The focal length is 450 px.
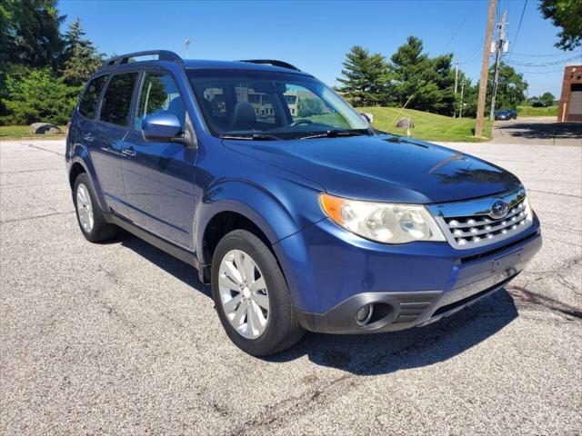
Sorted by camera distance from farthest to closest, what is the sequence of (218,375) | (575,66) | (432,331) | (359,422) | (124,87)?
(575,66) > (124,87) > (432,331) > (218,375) > (359,422)

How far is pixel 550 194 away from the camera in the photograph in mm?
7703

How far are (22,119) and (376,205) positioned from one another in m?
35.1

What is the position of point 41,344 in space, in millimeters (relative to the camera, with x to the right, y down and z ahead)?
(-1628, 827, 2967)

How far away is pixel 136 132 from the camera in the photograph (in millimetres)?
3811

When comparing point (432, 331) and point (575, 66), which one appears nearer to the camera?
point (432, 331)

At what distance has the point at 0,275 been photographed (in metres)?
4.17

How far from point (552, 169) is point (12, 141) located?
2118 cm

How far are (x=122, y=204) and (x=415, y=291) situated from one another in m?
2.93

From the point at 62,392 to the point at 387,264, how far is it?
73.9 inches

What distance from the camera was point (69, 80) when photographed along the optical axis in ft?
147

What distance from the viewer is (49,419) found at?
227 cm

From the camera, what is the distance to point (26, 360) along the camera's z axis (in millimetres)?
2789

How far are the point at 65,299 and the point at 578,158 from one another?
14.5m

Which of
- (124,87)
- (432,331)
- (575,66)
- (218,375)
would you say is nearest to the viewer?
(218,375)

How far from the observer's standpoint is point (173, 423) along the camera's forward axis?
2.24 metres

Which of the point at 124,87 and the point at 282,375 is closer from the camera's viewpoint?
the point at 282,375

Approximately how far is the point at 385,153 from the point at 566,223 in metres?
4.18

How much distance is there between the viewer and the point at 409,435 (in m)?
2.15

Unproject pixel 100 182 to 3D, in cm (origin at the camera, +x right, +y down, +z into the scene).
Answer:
(-190, -36, 454)

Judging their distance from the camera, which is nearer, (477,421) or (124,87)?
(477,421)

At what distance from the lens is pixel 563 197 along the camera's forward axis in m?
7.47

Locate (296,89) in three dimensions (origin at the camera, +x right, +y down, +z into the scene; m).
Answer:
(0.04, -1.13, 4.00)
